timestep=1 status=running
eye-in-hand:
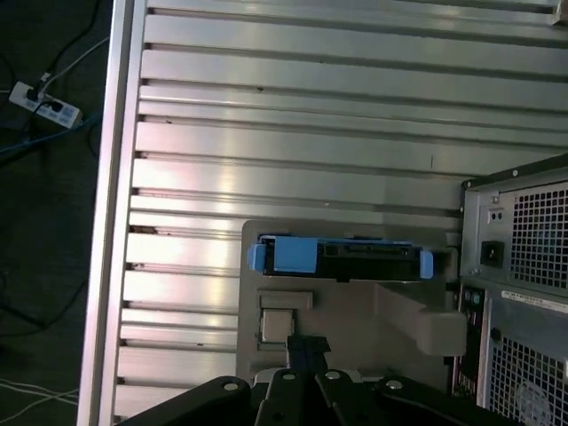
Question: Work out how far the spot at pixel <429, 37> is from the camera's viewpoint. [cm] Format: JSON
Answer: {"estimate_cm": 39.1}

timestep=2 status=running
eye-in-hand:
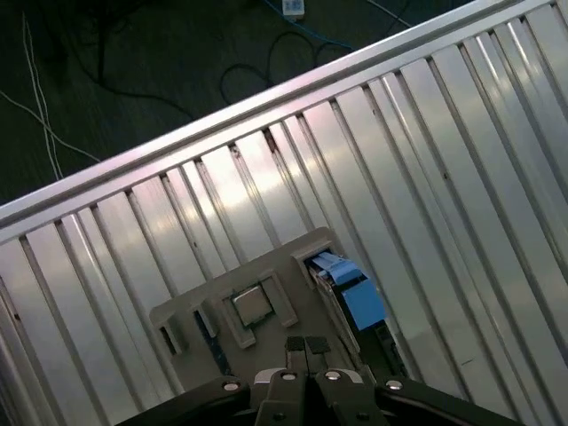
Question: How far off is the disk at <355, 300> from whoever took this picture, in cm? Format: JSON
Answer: {"estimate_cm": 21.7}

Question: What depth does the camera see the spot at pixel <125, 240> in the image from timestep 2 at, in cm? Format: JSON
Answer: {"estimate_cm": 37.1}

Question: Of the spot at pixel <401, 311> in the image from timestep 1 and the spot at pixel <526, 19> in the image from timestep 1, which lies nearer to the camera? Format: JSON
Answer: {"estimate": "spot at pixel <401, 311> in the image from timestep 1"}

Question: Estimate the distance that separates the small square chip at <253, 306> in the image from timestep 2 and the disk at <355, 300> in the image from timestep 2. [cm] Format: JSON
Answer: {"estimate_cm": 16.3}

